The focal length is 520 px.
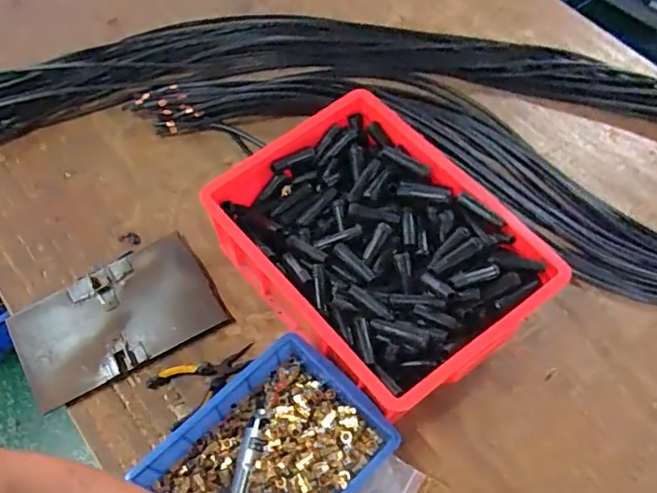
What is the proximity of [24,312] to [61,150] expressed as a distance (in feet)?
1.069

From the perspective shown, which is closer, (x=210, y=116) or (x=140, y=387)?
(x=140, y=387)

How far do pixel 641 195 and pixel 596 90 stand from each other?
0.736 feet

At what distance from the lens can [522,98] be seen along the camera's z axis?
3.444 feet

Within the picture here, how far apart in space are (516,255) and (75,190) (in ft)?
2.387

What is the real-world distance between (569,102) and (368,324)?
0.656 metres

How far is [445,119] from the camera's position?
1027 millimetres

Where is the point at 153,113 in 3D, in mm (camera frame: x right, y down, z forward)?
(-328, -241, 969)

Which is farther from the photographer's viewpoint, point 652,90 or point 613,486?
point 652,90

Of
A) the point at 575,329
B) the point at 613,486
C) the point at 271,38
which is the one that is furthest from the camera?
the point at 271,38

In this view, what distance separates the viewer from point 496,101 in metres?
1.051

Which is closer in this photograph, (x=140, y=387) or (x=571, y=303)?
(x=140, y=387)

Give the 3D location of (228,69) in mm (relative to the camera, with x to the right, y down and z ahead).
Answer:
(-199, -336, 1043)

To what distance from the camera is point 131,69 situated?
1.012 m

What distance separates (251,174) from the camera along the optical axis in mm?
764

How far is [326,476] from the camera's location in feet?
2.006

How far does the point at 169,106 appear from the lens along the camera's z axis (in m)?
0.967

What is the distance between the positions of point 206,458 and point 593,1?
206.6 centimetres

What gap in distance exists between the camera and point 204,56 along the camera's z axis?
3.438 feet

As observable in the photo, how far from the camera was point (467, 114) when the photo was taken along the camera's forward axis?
1035mm

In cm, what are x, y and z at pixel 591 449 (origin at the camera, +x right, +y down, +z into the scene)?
(35.8, 28.2, 71.8)

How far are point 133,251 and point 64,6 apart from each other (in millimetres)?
642

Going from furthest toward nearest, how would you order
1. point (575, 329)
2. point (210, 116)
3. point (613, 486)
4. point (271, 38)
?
1. point (271, 38)
2. point (210, 116)
3. point (575, 329)
4. point (613, 486)
